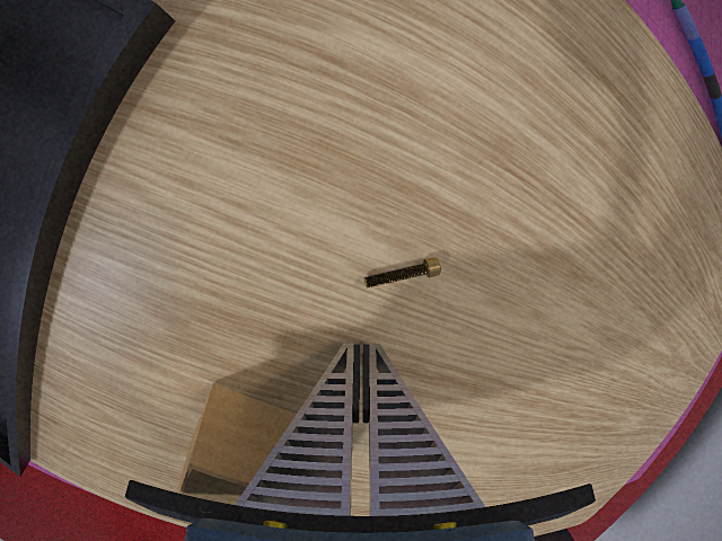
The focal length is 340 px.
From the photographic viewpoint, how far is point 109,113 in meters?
0.075

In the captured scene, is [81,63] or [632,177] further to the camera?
[632,177]

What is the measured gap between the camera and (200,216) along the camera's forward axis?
3.72 inches

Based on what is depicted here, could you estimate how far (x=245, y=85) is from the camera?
3.29 inches

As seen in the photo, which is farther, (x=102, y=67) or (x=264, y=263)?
(x=264, y=263)

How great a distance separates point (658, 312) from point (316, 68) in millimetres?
215

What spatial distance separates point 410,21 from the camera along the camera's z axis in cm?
8.3

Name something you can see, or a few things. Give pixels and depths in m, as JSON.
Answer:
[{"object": "bolt", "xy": [405, 272], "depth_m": 0.107}, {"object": "cube", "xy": [230, 445], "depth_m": 0.093}]

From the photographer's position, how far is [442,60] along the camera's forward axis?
0.089m

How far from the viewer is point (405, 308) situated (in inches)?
4.57

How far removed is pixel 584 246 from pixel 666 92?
0.311ft

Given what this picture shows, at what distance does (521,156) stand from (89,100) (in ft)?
0.438

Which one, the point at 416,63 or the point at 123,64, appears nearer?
the point at 123,64

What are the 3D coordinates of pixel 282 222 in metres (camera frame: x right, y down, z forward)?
(-0.023, -0.014, 0.099)

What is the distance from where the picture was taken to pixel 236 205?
9.5cm

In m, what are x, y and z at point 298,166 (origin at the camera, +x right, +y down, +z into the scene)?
(-0.018, -0.030, 0.094)

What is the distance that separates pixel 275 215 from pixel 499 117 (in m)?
0.078

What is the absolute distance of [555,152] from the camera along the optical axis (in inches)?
4.12
